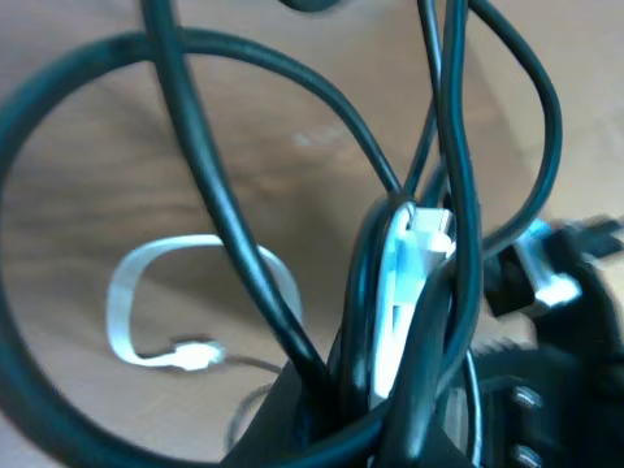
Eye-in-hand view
nearest pick (the surface at (x=258, y=103), the surface at (x=24, y=180)) = the surface at (x=24, y=180)
the surface at (x=92, y=247) depth from viewpoint = 26.2 centimeters
depth at the surface at (x=94, y=364) = 24.3 centimeters
camera depth of the surface at (x=525, y=351) = 15.9 centimeters
the surface at (x=60, y=247) distance to camera = 25.1 centimeters
